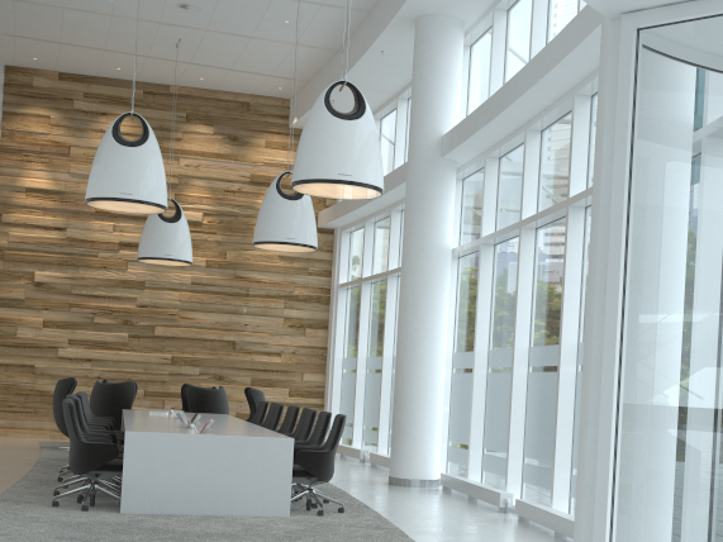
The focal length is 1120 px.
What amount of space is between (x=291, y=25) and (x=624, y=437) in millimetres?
13442

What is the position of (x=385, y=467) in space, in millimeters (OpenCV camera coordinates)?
(377, 3116, 17629)

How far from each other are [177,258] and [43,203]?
4.19 meters

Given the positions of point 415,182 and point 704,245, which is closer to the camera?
point 704,245

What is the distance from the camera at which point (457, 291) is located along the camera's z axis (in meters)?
15.5

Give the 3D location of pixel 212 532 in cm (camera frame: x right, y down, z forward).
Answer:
(-120, 210, 899)

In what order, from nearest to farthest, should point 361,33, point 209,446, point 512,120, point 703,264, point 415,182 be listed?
point 703,264, point 209,446, point 512,120, point 415,182, point 361,33

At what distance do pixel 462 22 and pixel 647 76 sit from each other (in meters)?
9.99

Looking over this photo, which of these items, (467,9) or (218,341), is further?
(218,341)

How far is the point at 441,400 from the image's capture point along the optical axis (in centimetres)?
1460

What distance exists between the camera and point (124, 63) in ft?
67.5

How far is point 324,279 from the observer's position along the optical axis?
21.9 m

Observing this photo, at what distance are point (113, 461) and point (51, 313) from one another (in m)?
11.3

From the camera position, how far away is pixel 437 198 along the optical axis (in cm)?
1470

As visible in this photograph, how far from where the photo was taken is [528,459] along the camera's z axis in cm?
1201

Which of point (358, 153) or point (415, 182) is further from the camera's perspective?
point (415, 182)

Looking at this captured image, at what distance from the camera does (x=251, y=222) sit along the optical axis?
21.8 metres

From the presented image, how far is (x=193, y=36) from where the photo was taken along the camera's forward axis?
18.6 meters

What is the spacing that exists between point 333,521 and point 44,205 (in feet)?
41.9

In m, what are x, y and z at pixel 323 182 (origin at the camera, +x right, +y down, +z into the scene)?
(-0.34, -0.79, 10.41)

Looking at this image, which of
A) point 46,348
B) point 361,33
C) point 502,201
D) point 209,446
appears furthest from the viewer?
point 46,348

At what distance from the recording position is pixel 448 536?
31.3 feet

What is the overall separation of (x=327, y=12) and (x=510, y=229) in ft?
18.7
